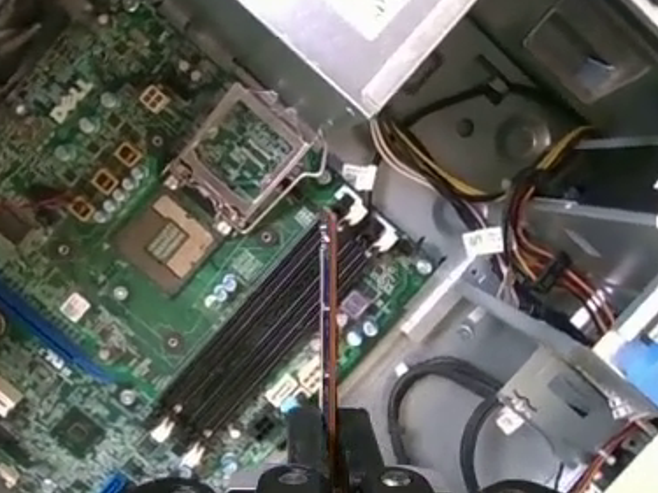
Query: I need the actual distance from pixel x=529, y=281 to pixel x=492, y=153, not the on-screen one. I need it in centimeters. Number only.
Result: 7.2
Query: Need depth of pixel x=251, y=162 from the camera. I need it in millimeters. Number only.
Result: 357
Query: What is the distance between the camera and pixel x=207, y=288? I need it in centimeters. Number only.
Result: 36.2
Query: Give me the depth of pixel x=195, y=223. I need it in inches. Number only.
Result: 14.0
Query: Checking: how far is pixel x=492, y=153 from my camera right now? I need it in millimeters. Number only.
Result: 381
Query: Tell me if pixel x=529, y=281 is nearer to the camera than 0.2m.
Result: nope
